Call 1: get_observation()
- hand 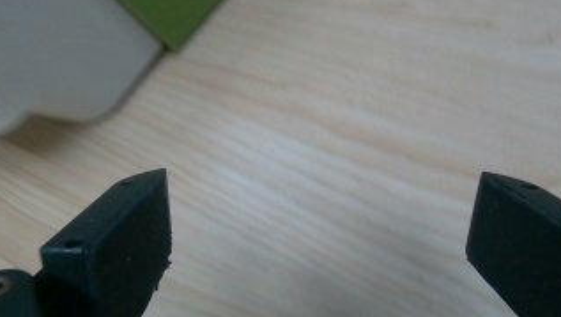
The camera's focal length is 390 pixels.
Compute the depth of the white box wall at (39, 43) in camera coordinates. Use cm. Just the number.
15
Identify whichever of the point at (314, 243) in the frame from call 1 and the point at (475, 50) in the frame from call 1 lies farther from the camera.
point at (475, 50) in the frame from call 1
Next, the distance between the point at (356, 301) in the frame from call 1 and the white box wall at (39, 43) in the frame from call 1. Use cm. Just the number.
16
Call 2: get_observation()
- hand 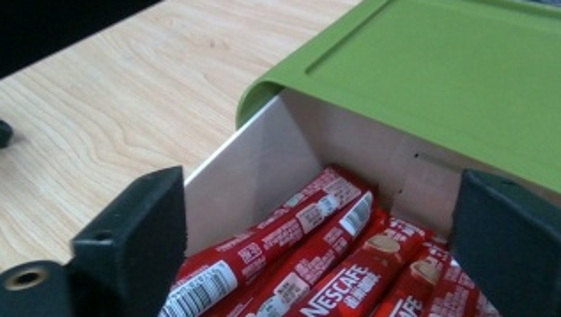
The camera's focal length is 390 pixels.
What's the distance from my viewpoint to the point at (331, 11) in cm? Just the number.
48
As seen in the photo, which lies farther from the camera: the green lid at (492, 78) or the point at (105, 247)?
green lid at (492, 78)
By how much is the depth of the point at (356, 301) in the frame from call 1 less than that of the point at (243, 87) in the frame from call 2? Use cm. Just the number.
23
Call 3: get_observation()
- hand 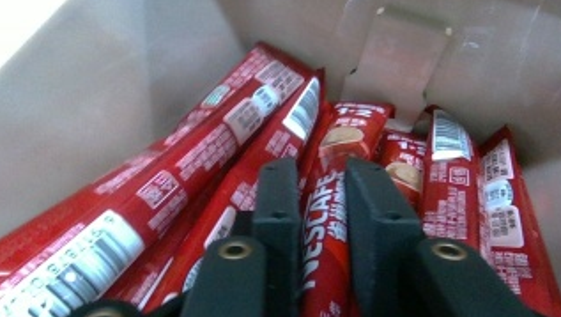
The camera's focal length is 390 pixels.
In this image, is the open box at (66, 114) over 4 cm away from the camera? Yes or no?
yes
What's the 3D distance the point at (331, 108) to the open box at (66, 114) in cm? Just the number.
10
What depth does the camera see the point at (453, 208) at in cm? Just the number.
11
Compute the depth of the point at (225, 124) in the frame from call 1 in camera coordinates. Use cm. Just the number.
19
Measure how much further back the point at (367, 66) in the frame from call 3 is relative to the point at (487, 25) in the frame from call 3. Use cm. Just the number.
3
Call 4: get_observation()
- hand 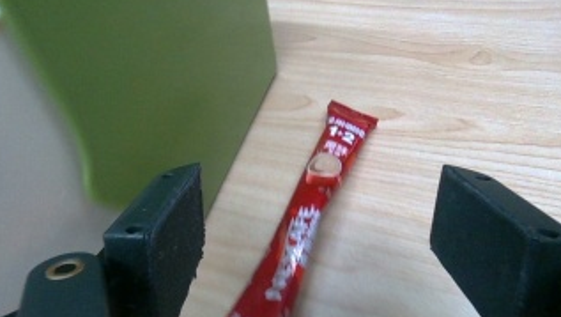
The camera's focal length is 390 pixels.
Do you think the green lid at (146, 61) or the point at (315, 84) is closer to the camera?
green lid at (146, 61)
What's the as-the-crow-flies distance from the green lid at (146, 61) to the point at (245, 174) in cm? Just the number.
9
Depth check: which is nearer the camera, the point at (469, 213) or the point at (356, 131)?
point at (469, 213)
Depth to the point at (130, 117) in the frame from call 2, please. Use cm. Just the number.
35
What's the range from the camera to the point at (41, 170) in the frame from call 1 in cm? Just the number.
18
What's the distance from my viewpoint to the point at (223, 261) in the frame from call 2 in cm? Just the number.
14
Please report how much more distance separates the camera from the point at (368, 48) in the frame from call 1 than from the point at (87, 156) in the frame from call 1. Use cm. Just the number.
3
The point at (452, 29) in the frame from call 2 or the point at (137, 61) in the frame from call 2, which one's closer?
point at (452, 29) in the frame from call 2
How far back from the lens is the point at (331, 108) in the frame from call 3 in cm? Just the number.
16
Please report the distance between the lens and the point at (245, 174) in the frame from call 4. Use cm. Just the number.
19
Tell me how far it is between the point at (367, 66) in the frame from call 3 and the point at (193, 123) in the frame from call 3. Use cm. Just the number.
7
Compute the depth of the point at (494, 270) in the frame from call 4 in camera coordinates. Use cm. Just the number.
8
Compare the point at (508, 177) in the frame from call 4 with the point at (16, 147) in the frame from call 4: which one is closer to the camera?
point at (16, 147) in the frame from call 4
